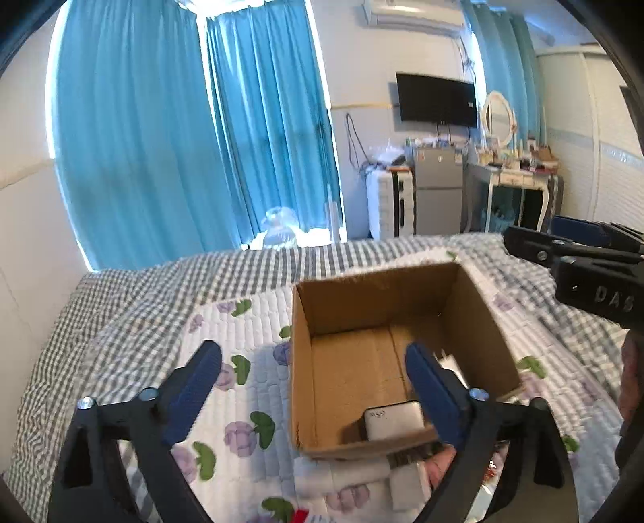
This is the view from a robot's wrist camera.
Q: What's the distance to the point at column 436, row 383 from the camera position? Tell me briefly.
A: 0.08m.
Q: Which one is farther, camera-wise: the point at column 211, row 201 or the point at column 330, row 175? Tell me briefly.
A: Probably the point at column 330, row 175.
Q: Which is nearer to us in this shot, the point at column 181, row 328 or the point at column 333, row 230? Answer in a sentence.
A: That's the point at column 181, row 328.
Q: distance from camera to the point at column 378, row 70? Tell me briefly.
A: Around 1.42m.
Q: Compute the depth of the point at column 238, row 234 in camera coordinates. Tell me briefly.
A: 2.11m from the camera.
